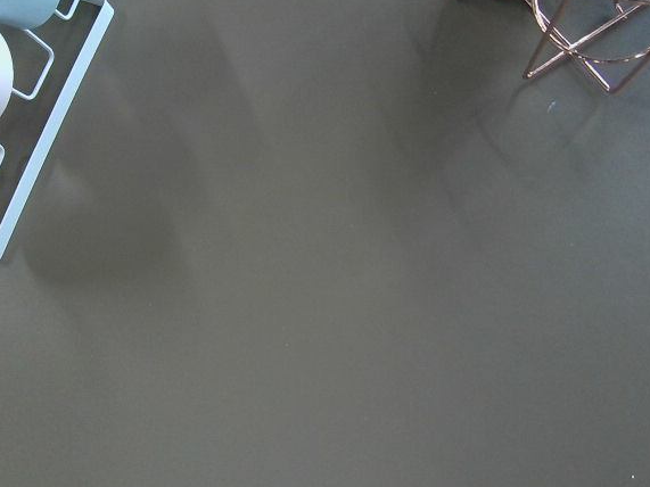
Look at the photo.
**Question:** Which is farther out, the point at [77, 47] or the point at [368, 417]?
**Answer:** The point at [77, 47] is farther.

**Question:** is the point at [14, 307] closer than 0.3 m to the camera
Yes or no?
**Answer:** no

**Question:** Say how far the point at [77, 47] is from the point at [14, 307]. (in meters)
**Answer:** Around 0.214 m, point to point.

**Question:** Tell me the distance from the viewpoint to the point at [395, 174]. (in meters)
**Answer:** Roughly 0.384 m from the viewpoint.

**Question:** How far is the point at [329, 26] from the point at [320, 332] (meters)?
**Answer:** The distance is about 0.235 m.

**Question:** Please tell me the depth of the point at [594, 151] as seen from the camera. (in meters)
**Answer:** Somewhere near 0.375 m.

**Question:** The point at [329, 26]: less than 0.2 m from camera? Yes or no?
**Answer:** no

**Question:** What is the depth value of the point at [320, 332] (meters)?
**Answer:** That's 0.366 m.

